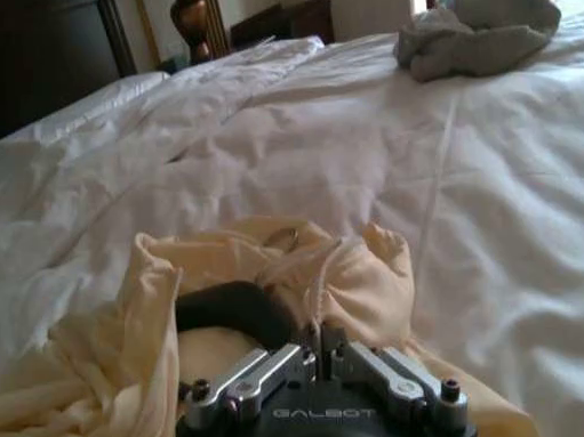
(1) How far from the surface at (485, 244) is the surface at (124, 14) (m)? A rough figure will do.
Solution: About 2.14m
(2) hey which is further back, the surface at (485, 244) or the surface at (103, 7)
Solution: The surface at (103, 7)
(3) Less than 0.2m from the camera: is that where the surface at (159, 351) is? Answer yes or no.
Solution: No
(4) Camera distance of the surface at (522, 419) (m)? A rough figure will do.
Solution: About 0.21m
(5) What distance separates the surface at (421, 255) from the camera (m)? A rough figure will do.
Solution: About 0.39m
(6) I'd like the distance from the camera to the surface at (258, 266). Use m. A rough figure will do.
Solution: About 0.45m
